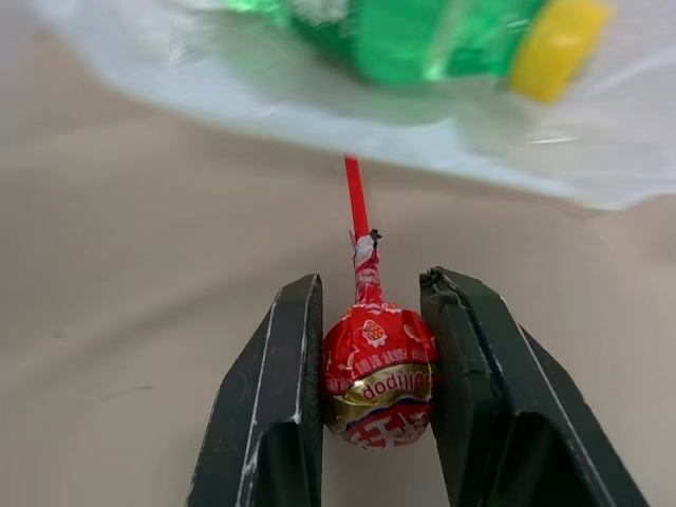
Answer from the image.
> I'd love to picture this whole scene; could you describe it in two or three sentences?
Two black gripper fingers reach up from the bottom and hold a red-wrapped lollipop between them, its red stick pointing away. Across the top lies translucent plastic, like a bag, with a blurry green bottle with a yellow cap. Everything is set against a plain beige surface.
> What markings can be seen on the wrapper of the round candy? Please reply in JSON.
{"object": "candy wrapper", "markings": ["gold band with lettering", "white printed characters", "small white-and-red emblem"]}
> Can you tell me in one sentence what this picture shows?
A black two-fingered gripper is closed around a wrapped red lollipop above a beige surface, with a green bottle in a clear plastic bag nearby.
> How far away does point (298, 292) sit from the point where this was shot? Give it in inches. No need to be exact. Answer in JSON.
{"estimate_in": 3}
